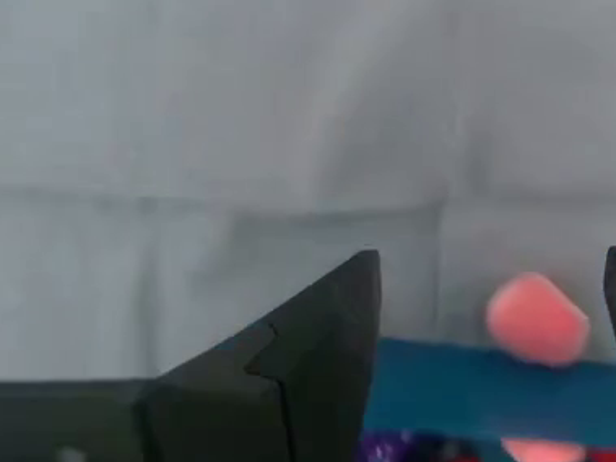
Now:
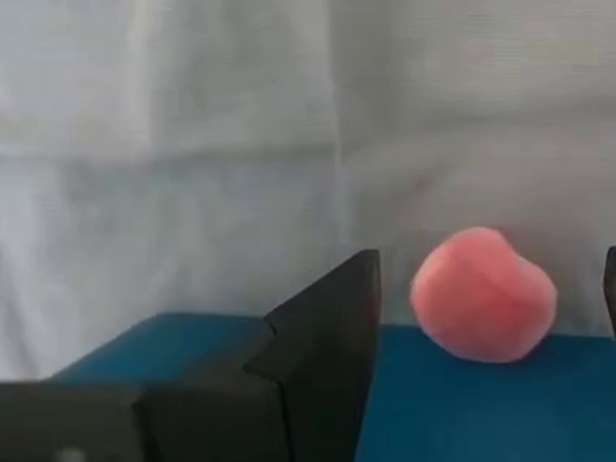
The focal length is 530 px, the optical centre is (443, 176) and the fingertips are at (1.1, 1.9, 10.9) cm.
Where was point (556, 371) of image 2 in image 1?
[579, 383]
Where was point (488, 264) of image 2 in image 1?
[541, 298]
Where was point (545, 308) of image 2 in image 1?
[576, 334]
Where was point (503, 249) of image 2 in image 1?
[549, 288]
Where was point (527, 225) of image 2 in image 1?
[565, 275]
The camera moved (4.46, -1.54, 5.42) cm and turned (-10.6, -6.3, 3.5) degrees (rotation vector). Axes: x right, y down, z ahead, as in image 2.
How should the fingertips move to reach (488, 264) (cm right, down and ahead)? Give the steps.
In image 1: (541, 298)
Lens distortion: small
Without the rotation = (541, 298) rotated by (10.6, 6.3, -3.5) degrees = (604, 192)
Shift in x = 604 - 488 = 116 px
Pixels from centre = 604 - 443 = 161 px
Depth = (focal length * move right - pixels from centre * move ahead) / shift = (530 * 4.46 - 161 * 5.42) / 116 = (2363.8 - 872.62) / 116 = 1491.18 / 116 = 12.9 cm
Right of the camera = (x - centre x) * depth / focal length = (488 - 443) * 12.9 / 530 = 1.1 cm
Down from the camera = (y - centre y) * depth / focal length = (264 - 176) * 12.9 / 530 = 2.1 cm
Offset = (right, down, depth) - fingertips = (1.1, 2.1, 12.9) - (1.1, 1.9, 10.9) = (0.0, 0.2, 2.0) cm
Is that point where the fingertips would close? no
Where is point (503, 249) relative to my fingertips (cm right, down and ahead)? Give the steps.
In image 1: (549, 288)
Lens distortion: small
Without the rotation = (549, 288) rotated by (10.6, 6.3, -3.5) degrees = (612, 182)
Shift in x = 612 - 503 = 109 px
Pixels from centre = 612 - 443 = 169 px
Depth = (focal length * move right - pixels from centre * move ahead) / shift = (530 * 4.46 - 169 * 5.42) / 109 = (2363.8 - 915.98) / 109 = 1447.82 / 109 = 13.3 cm
Right of the camera = (x - centre x) * depth / focal length = (503 - 443) * 13.3 / 530 = 1.5 cm
Down from the camera = (y - centre y) * depth / focal length = (249 - 176) * 13.3 / 530 = 1.8 cm
Offset = (right, down, depth) - fingertips = (1.5, 1.8, 13.3) - (1.1, 1.9, 10.9) = (0.4, -0.1, 2.4) cm
Is that point where the fingertips would close? no
